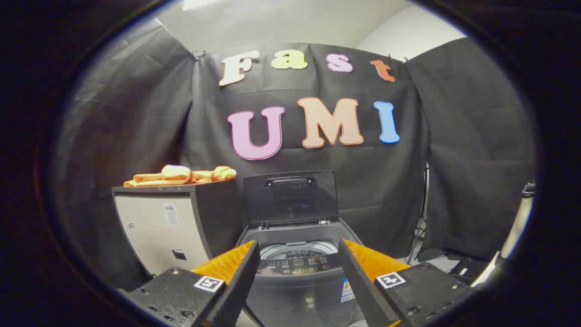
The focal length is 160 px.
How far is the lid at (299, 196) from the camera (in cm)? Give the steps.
Physical span: about 36.1 cm
Edges: (245, 200), (336, 194)
Span in the image = sqrt((336 - 245)^2 + (200 - 194)^2) = 91 px
Distance from the camera = focal length * physical span / span in the image = 160 * 36.1 / 91 = 63.5 cm
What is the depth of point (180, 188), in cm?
29.8
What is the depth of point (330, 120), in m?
0.736
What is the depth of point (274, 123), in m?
0.721
